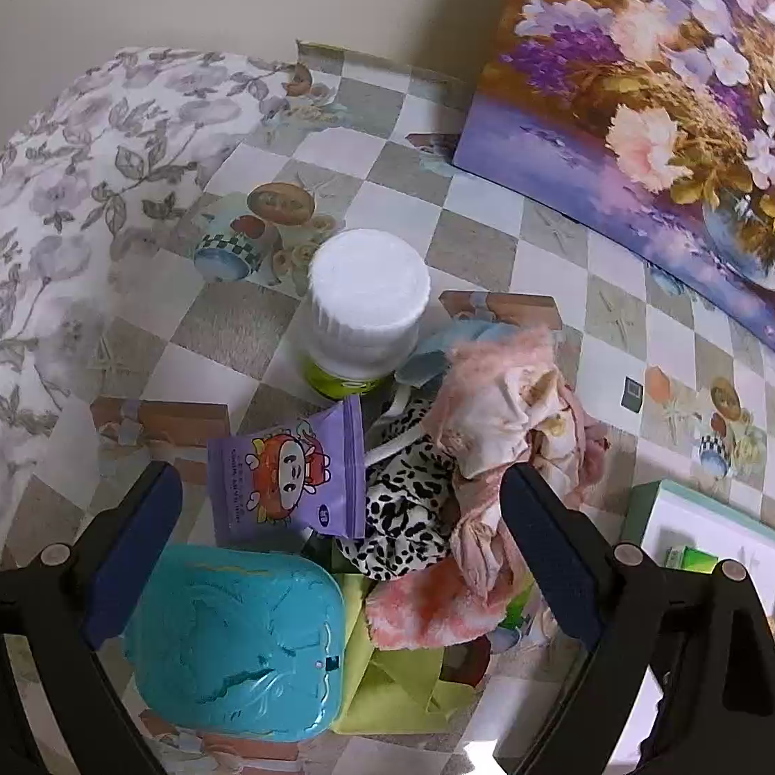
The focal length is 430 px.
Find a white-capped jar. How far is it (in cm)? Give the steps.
Position in the image: (368, 282)
Endpoints: (308, 309), (418, 320)
Span in the image = √((418 - 308)² + (320 - 309)²) = 111 px
Actual span ≈ 4.4 cm
Depth = focal length × actual span / span in the image = 430 × 4.4 / 111 = 17.0 cm
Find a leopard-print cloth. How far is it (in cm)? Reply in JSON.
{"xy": [407, 485], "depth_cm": 16.7}
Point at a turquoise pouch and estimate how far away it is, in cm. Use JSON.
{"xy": [234, 642], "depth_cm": 12.4}
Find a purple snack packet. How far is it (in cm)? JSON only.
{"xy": [295, 475], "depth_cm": 18.5}
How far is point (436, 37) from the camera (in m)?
0.339
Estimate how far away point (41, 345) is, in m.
0.255
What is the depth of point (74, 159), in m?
0.330
